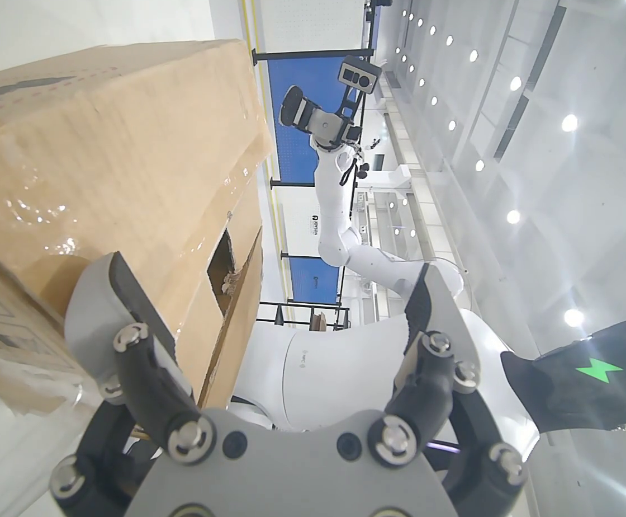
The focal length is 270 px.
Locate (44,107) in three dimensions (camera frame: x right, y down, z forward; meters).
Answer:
(-0.088, -0.050, 0.075)

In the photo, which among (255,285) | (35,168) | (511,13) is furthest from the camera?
(511,13)

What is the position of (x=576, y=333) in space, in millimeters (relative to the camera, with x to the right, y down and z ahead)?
(3345, 951, 3386)

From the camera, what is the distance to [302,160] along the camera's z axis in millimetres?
3313

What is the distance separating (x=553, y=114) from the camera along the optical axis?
3802 mm

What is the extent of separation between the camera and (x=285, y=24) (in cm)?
225.1

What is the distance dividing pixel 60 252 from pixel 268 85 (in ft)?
10.383

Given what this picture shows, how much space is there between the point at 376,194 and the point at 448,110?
7.375 ft

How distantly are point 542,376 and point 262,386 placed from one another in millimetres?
525

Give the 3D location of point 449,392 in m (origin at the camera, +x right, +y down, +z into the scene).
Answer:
(0.034, 0.034, 0.069)

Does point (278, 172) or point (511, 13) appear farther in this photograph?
point (511, 13)

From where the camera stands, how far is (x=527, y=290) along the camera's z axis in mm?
4104

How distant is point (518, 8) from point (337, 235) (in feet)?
19.697

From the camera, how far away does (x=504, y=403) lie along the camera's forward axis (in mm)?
433

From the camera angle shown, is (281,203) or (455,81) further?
(455,81)

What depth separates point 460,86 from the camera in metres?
5.240

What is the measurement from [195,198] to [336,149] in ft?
1.356

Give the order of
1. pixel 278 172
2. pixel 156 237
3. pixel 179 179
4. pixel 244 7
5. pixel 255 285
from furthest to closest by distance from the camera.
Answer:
pixel 278 172, pixel 244 7, pixel 255 285, pixel 179 179, pixel 156 237

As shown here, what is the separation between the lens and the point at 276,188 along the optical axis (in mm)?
3675

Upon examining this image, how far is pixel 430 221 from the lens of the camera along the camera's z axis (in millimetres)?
5745

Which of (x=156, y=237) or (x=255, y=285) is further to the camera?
(x=255, y=285)

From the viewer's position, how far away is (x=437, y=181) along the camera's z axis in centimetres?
593.7

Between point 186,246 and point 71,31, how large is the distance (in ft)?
0.881
